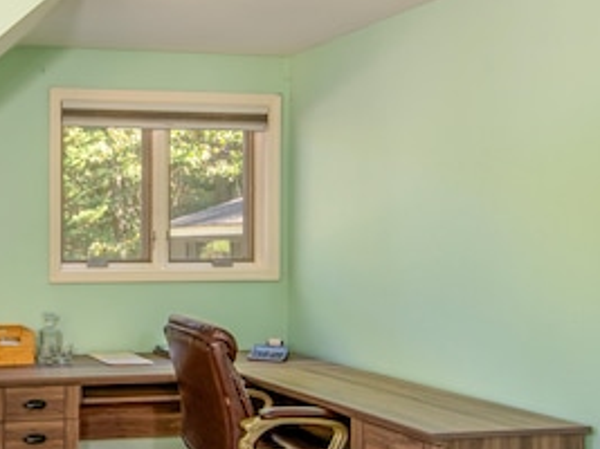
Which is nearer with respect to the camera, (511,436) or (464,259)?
(511,436)

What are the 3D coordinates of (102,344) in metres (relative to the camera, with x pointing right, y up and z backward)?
(-0.95, -0.58, -4.86)

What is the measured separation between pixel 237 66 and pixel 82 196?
1.00 metres

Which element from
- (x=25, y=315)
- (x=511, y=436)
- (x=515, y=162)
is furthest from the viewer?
(x=25, y=315)

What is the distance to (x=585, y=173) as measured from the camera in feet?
10.7

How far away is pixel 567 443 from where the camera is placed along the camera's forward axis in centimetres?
309

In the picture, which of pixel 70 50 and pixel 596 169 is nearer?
pixel 596 169

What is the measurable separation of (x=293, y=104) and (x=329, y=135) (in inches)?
17.4

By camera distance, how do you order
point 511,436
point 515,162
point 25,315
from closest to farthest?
1. point 511,436
2. point 515,162
3. point 25,315

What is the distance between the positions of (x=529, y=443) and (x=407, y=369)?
3.63 feet

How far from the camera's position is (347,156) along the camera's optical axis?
4674 mm

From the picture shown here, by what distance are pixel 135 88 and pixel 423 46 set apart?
1496 mm

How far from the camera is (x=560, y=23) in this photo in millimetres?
3381

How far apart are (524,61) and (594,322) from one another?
901mm

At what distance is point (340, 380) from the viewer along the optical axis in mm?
4086

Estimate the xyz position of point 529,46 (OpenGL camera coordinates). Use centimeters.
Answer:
(72, 57, -351)

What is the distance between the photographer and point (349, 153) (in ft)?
15.3

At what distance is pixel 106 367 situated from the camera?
173 inches

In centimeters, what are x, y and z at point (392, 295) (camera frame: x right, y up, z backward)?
(37, -29, -427)

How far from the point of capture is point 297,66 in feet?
17.0

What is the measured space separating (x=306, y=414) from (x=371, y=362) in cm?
94

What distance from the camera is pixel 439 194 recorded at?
396 centimetres

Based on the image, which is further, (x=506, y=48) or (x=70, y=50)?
(x=70, y=50)
